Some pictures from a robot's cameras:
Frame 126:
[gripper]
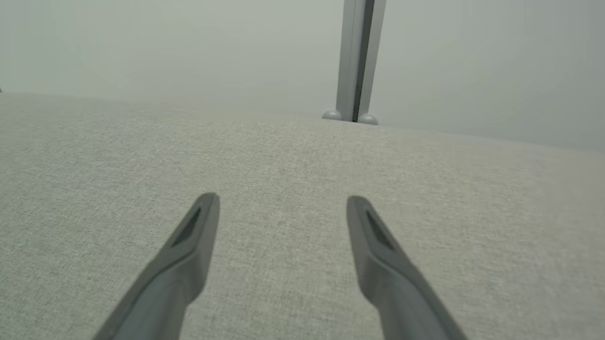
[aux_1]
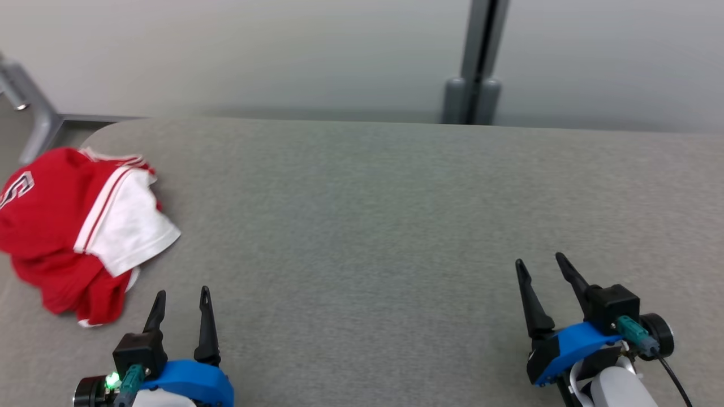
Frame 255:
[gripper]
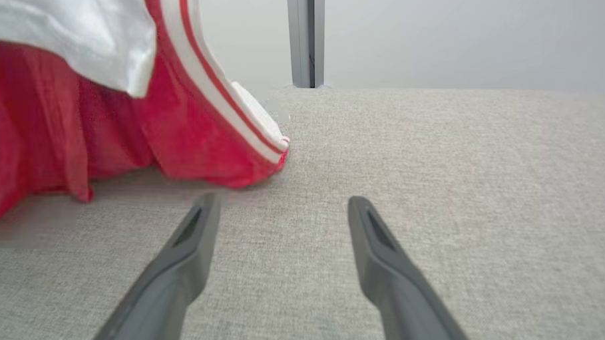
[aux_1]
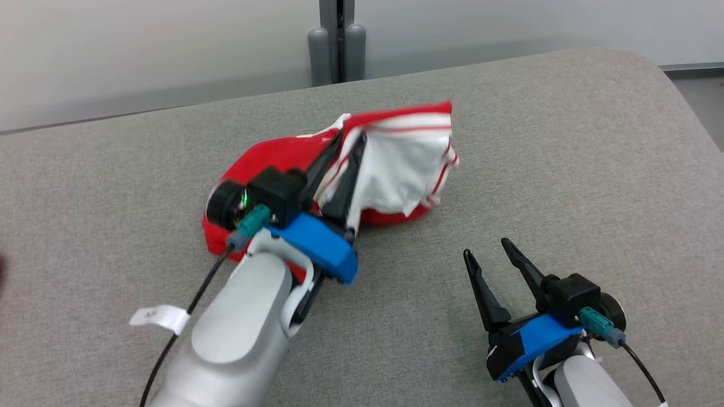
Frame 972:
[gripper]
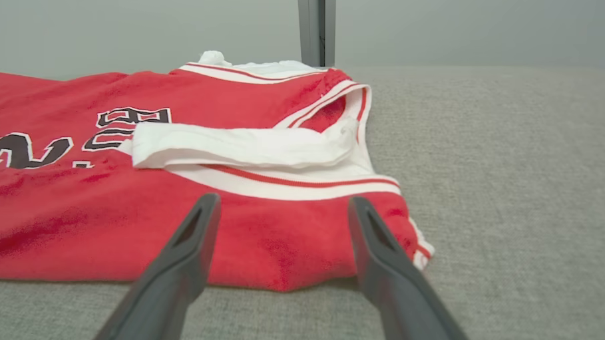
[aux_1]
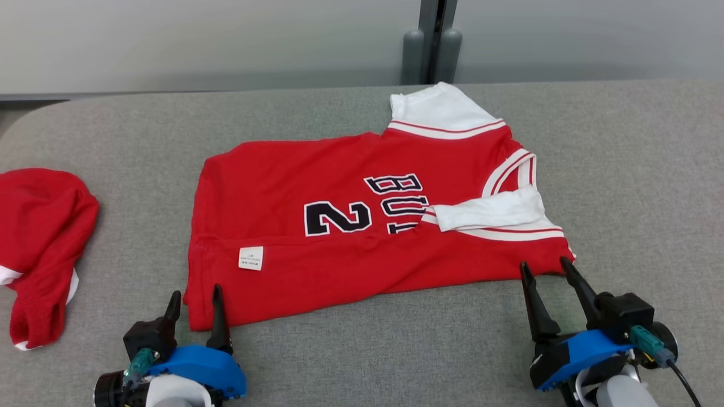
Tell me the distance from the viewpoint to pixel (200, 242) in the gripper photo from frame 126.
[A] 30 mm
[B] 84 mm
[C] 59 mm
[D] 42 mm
B
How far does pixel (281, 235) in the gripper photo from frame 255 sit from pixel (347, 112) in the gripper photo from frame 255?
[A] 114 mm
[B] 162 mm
B
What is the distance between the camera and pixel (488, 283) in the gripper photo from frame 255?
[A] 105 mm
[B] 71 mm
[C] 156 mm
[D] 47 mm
C
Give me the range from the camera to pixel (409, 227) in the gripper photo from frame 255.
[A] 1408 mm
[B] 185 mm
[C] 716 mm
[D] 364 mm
B
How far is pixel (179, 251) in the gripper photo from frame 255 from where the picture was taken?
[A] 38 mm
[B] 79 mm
B
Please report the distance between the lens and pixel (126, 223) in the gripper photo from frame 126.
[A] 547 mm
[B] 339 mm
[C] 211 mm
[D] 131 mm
C
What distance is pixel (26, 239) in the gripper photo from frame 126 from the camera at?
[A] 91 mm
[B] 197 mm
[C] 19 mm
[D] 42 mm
B
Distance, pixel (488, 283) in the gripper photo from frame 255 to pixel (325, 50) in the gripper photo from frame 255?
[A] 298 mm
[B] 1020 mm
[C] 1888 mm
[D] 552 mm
D
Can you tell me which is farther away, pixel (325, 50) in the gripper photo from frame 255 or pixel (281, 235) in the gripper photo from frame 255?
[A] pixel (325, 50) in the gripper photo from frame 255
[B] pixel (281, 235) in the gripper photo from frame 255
A
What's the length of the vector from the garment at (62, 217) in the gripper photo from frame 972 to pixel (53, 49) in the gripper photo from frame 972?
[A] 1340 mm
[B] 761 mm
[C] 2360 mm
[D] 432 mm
B
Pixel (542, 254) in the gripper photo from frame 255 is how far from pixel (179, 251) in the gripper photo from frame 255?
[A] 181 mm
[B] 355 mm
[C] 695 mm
A
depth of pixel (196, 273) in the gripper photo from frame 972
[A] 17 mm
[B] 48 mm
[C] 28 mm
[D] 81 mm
D
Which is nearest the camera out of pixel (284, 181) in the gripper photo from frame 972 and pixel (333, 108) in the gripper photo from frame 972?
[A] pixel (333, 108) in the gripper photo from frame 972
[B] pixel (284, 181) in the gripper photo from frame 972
B
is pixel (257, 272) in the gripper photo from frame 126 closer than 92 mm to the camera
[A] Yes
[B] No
B
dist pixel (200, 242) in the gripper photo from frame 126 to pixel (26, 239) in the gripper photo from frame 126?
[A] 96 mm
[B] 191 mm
B
